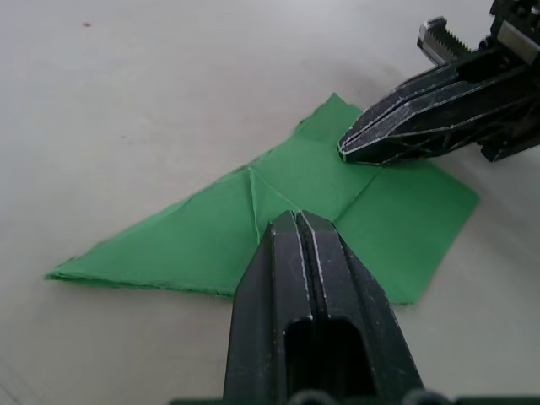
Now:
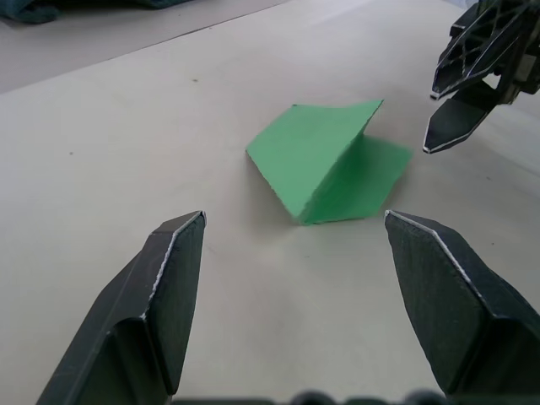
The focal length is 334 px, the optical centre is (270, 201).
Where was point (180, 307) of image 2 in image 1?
on the gripper
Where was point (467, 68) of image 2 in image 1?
moved
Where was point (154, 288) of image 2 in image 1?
on the gripper
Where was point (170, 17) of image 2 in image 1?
out of view
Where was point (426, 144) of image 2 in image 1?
moved
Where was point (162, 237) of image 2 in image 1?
on the gripper
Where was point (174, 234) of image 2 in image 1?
on the gripper
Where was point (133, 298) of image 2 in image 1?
on the gripper
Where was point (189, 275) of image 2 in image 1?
on the gripper
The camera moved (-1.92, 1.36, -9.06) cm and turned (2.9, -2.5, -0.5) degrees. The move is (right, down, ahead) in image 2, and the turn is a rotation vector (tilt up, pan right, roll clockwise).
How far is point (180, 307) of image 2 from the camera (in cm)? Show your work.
Match in image 1: it moves with the camera, so can't triangulate
Depth ≈ 7.2 cm
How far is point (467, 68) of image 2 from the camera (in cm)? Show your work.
Match in image 1: it moved, so can't triangulate
Depth ≈ 17.7 cm
